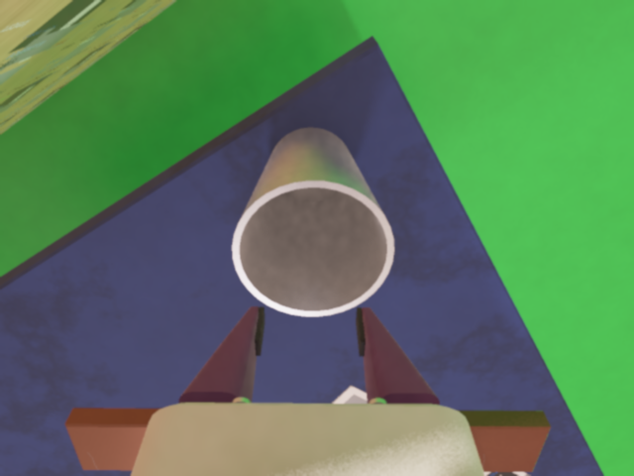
1. am i right that pixel 394,78 is further from camera than pixel 59,177
Answer yes or no.
no
2. At what distance from the camera does the cup at 312,229 appear (metres)? Round it. Just the number.
0.29
3. Please determine whether pixel 482,202 is closer to the camera than pixel 74,22. Answer yes or no.
no
4. Let me know the depth of pixel 87,259. [metres] Round it. Just the number.
0.33
5. Tell me which of pixel 537,16 and pixel 168,262 sits nearer to the lens.
pixel 168,262
6. Please estimate how far the cup at 312,229 lies from pixel 74,22. [metres] Round it. Just the number.
0.25
